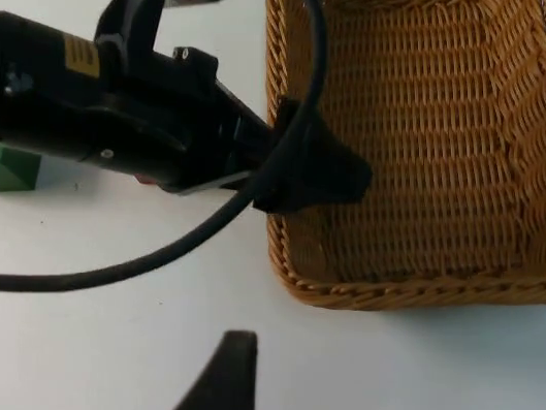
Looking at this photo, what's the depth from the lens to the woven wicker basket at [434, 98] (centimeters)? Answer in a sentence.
It's about 48 centimetres away.
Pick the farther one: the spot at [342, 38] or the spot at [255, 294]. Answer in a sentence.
It's the spot at [342, 38].
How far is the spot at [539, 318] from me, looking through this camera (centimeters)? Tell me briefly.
Looks like 41 centimetres.
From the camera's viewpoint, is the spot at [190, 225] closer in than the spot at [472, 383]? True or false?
False
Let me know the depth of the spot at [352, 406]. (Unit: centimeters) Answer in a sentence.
The depth is 40 centimetres.
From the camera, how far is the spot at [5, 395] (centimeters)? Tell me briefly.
44 centimetres or so.
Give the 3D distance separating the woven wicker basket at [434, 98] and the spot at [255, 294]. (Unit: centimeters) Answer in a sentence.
It comes to 20 centimetres.
